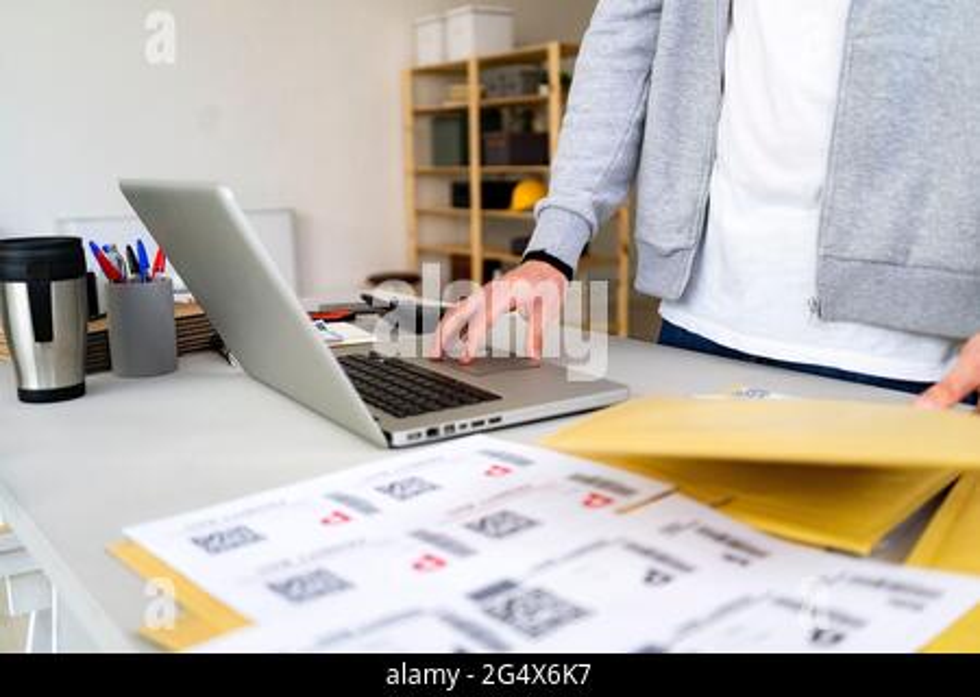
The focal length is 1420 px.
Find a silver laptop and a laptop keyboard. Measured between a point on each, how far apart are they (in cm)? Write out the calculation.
Silver laptop: at (323, 369), depth ~ 117.8 cm
Laptop keyboard: at (408, 386), depth ~ 128.7 cm
Offset across the image ~ 6.6 cm
Depth offset = 128.7 - 117.8 = 10.9 cm
Distance = sqrt(offset across the image**2 + depth offset**2) = sqrt(6.6**2 + 10.9**2) = 12.7 cm
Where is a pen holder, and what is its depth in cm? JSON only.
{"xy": [142, 327], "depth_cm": 144.1}
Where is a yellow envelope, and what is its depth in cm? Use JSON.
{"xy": [804, 499], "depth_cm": 101.5}
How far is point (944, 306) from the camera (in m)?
1.360
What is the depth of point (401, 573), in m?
0.951
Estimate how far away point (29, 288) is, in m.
1.321
